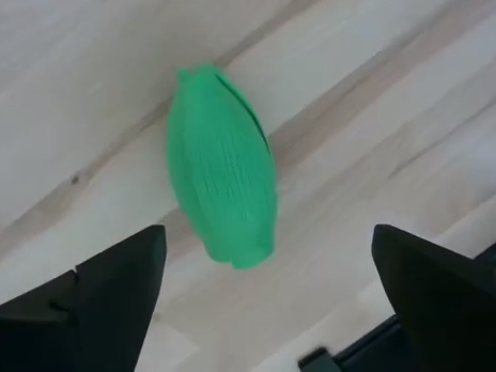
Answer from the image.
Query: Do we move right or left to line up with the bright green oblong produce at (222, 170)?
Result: left
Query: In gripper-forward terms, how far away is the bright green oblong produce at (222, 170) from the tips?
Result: 3.5 centimeters
